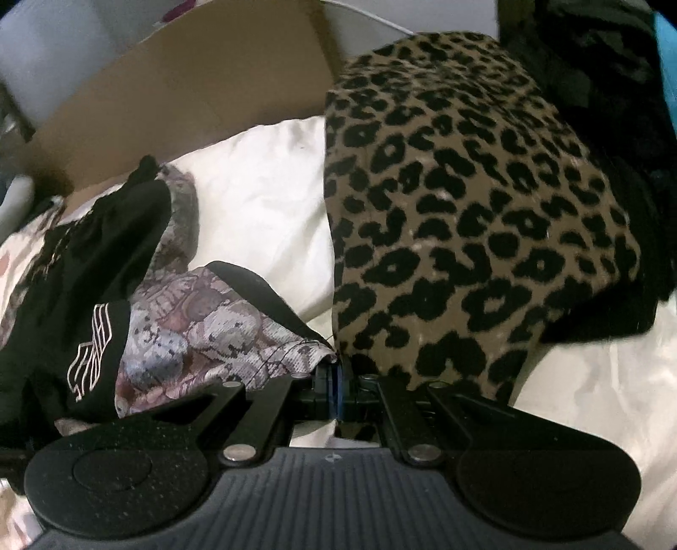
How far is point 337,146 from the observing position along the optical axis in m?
0.189

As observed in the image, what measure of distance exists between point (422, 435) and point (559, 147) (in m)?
0.215

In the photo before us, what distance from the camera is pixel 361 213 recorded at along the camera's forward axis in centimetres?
18.0

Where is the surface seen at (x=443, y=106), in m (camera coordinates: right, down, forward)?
(0.070, -0.120, 0.173)

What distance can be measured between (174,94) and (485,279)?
18.44 inches

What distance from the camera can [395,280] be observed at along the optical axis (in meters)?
0.164

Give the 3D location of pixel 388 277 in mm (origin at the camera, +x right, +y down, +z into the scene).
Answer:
(28, -7, 166)

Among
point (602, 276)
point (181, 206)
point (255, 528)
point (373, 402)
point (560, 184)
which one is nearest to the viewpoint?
point (255, 528)

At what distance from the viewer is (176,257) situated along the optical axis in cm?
27.0

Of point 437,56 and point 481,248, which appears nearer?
point 481,248

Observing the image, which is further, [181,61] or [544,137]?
[181,61]

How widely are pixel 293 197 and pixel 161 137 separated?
353 mm

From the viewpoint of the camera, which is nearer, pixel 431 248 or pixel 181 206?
pixel 431 248

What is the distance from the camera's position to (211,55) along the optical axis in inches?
11.32

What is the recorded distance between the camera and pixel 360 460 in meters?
0.055

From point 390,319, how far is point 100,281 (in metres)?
0.288

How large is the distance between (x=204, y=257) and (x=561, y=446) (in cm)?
29.2

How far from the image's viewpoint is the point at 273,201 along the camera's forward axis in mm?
285

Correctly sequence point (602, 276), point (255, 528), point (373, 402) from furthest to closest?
point (602, 276)
point (373, 402)
point (255, 528)

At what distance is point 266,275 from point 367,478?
0.201 metres

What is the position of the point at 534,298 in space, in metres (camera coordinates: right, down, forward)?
(0.096, 0.004, 0.131)

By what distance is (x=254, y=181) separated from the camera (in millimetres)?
308

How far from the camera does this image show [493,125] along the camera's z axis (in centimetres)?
16.5
